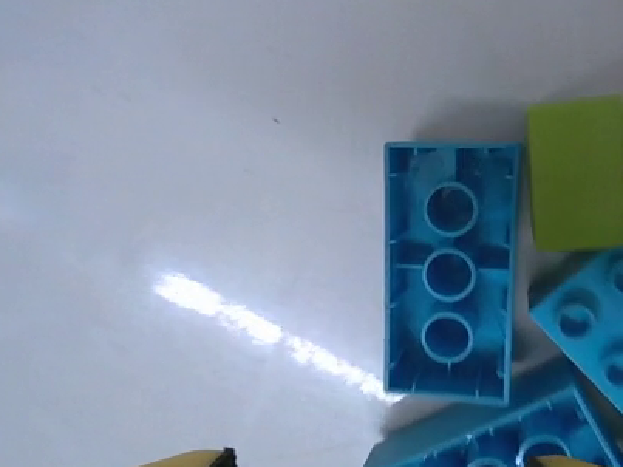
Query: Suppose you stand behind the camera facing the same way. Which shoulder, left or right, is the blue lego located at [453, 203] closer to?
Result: right
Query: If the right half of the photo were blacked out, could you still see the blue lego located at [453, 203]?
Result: no
